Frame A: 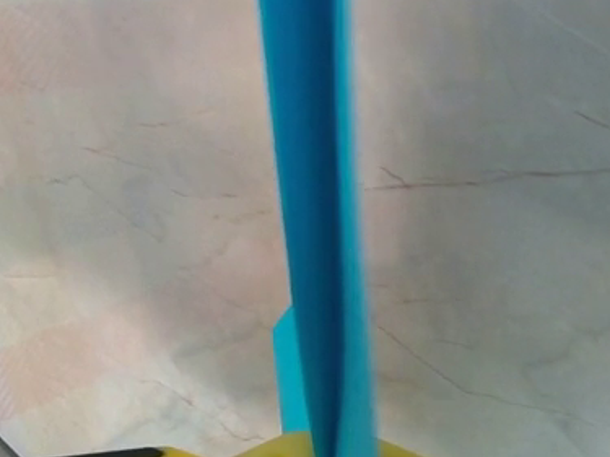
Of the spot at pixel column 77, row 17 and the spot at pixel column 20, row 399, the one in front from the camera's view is the spot at pixel column 77, row 17.
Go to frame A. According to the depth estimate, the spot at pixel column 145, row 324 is 26.0 cm from the camera.
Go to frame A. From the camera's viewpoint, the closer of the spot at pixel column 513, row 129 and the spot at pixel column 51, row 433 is the spot at pixel column 513, row 129.
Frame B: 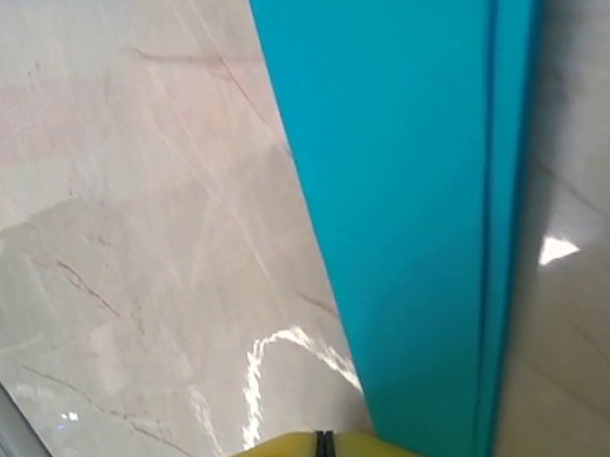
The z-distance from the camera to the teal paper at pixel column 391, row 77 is 6.6 cm.
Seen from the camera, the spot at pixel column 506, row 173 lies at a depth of 6.0 cm.
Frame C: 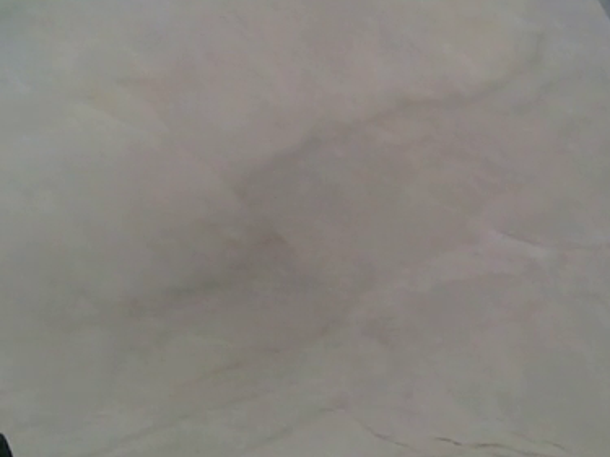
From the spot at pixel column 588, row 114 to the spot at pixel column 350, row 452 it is 18.9 cm.
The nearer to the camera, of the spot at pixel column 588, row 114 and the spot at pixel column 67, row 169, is the spot at pixel column 67, row 169.
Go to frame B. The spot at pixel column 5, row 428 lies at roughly 27.8 cm from the camera.
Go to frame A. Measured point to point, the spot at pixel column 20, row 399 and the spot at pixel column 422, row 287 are 36.0 cm apart.
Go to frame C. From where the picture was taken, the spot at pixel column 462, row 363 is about 23.2 cm away.
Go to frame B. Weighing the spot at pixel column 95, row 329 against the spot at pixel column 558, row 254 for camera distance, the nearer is the spot at pixel column 558, row 254.
